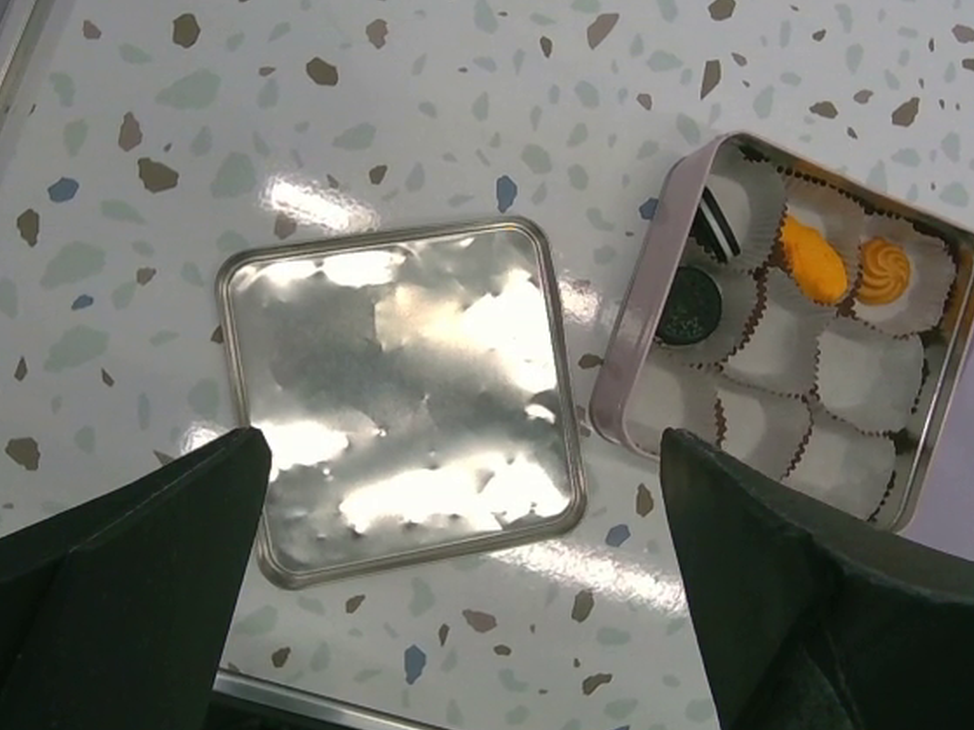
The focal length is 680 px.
Toward the square tin at column 626, row 351: must the shiny square lid shift left or right in the frame?
Answer:
right
Does a forward translation of 70 mm carry the gripper's fingertips past the point level with the square tin at column 626, row 351? (yes/no)
Answer:
No
Would the gripper's fingertips be short of the shiny square lid after a 74 mm push forward? (yes/no)
Answer:
Yes
